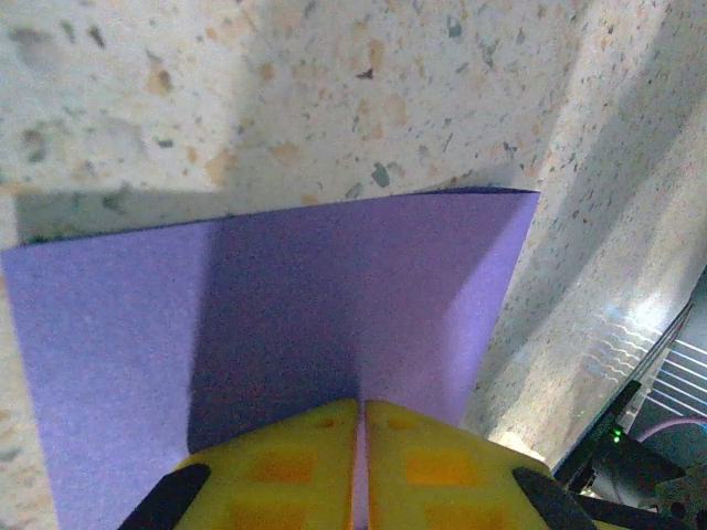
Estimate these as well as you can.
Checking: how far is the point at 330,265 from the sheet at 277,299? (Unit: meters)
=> It comes to 0.010 m.
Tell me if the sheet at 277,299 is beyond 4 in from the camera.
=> no
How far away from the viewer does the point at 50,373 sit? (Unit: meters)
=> It's roughly 0.046 m from the lens.
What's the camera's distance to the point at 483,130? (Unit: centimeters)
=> I'd say 8.6 cm.
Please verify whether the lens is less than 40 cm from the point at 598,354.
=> yes
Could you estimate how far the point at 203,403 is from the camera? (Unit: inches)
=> Its depth is about 2.5 in.
